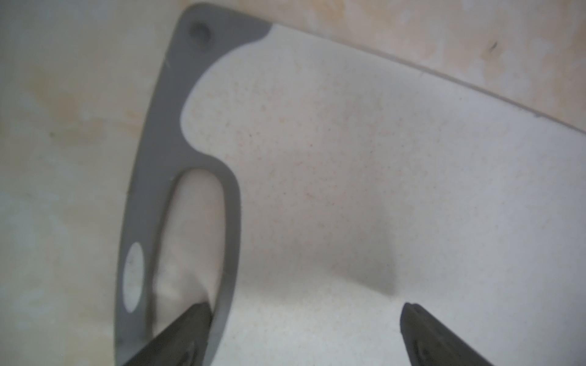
is the gripper right of the board @ (348, 189)
No.

In the approach direction, what's the distance between the fingertips and the board @ (348, 189) (inches)?
Around 0.7 in.

